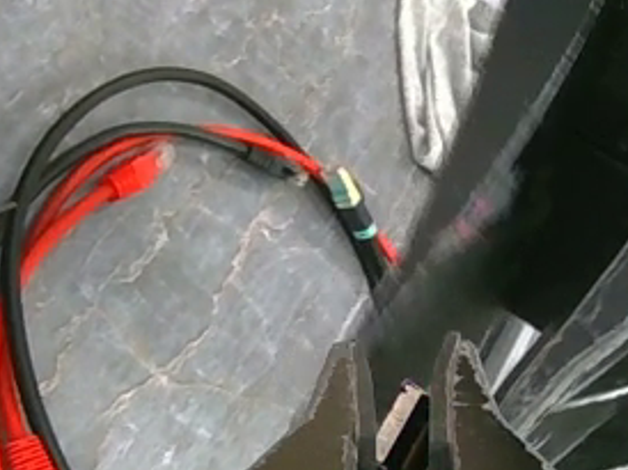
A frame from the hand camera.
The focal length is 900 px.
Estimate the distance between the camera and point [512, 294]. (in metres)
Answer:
The depth at point [512, 294] is 0.184 m.
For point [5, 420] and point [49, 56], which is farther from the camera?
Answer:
Of point [5, 420] and point [49, 56], the camera is farther from point [49, 56].
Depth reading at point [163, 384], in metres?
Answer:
Relative to the camera, point [163, 384] sits at a depth of 0.367 m.
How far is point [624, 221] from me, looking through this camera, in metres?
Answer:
Point [624, 221] sits 0.169 m from the camera.
